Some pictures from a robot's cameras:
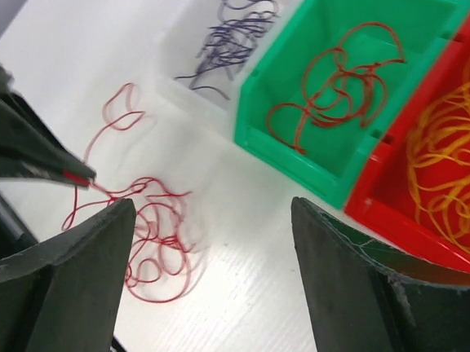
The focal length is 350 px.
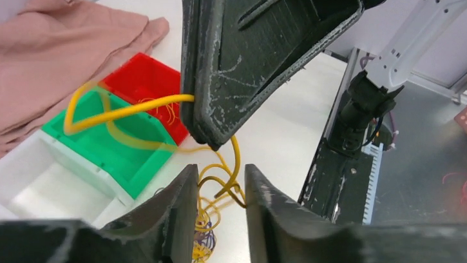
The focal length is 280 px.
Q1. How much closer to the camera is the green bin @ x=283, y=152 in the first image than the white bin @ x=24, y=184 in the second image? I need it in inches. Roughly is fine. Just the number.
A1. 5

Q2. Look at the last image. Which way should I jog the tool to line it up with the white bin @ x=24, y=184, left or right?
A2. left

